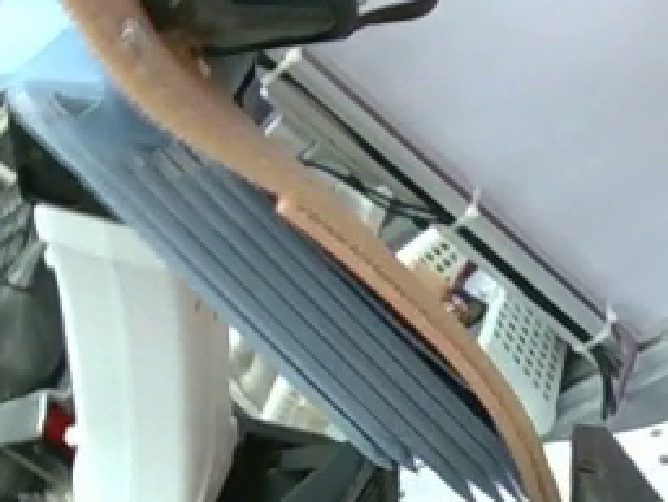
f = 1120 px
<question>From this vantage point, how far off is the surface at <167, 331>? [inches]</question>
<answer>Roughly 16.6 inches</answer>
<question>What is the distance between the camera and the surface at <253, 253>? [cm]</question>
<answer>Roughly 13.1 centimetres</answer>
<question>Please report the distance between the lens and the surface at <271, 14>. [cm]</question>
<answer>Roughly 21.5 centimetres</answer>
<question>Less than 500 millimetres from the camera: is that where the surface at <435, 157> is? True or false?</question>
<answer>False</answer>
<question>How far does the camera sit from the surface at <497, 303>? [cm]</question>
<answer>Roughly 80.0 centimetres</answer>
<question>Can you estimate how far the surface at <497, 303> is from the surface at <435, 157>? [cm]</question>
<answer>Roughly 11.7 centimetres</answer>
